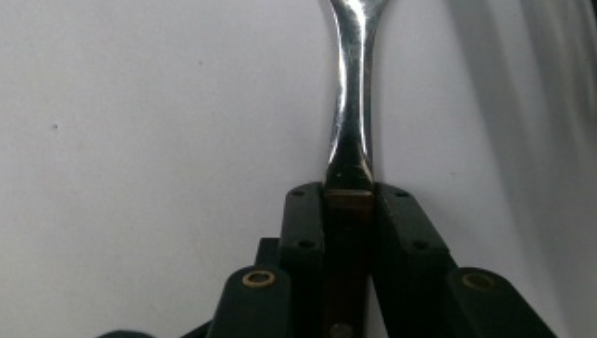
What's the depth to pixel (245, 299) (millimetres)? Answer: About 62 mm.
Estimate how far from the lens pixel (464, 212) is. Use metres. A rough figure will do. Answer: Approximately 0.10 m.
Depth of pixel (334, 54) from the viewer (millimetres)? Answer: It's about 94 mm away.
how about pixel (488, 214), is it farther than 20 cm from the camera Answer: No.
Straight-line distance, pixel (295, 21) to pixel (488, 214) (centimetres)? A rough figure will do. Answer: Estimated: 7 cm.
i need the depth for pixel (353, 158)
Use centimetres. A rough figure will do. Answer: Its depth is about 9 cm.
